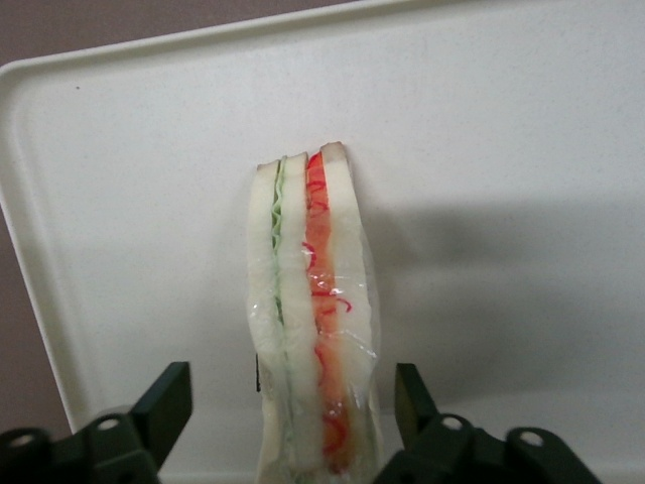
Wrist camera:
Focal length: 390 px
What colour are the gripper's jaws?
The gripper's jaws are black.

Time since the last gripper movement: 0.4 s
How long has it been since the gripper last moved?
0.4 s

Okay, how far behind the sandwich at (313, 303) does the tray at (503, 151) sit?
About 4.6 cm

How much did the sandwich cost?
I can't tell the sandwich's price from the photo.

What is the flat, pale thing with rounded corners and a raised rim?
A tray

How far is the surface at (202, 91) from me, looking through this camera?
About 19.7 cm

